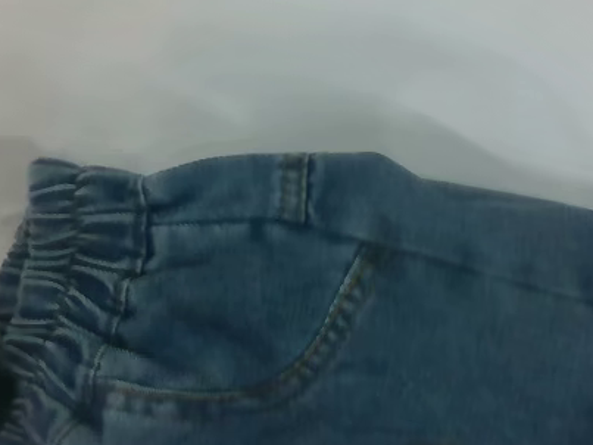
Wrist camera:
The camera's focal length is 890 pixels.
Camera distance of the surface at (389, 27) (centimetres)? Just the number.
35.1
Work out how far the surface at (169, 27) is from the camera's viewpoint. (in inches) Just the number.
15.3
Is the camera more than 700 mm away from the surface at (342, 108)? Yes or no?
No
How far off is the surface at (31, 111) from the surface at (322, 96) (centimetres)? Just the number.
13.8
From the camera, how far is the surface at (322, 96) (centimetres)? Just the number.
35.4
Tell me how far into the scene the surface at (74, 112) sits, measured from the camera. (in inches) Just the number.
15.6
